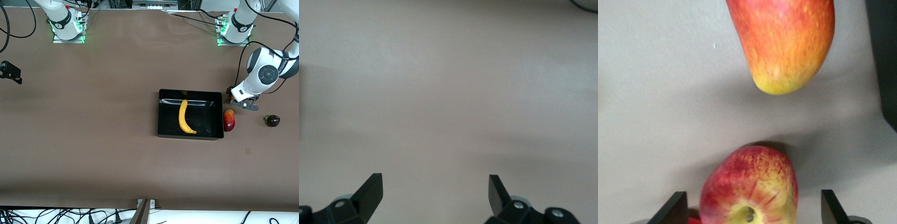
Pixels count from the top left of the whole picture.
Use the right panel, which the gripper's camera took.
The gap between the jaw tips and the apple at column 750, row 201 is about 0.7 inches.
